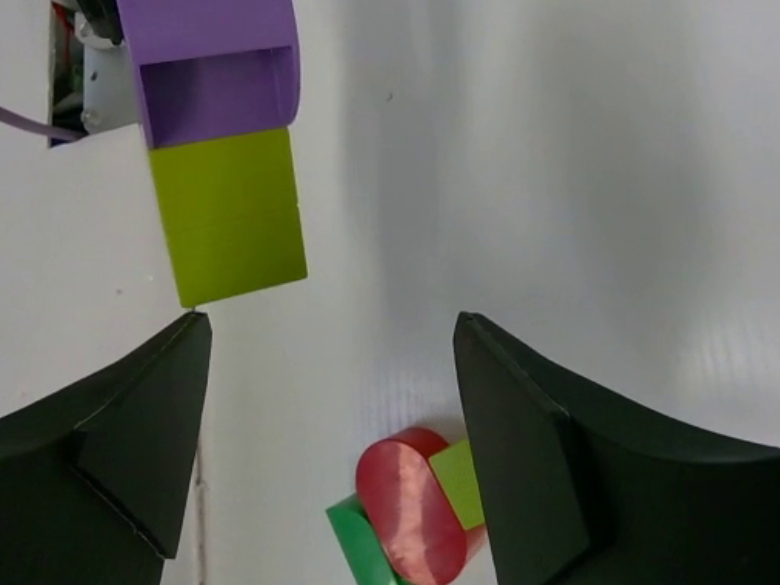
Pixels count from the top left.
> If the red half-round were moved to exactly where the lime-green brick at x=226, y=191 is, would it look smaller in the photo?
no
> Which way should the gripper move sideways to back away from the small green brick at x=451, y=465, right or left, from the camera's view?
left
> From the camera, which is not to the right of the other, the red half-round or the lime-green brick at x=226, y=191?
the lime-green brick
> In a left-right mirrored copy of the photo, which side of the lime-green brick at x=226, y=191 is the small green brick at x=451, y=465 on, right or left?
left
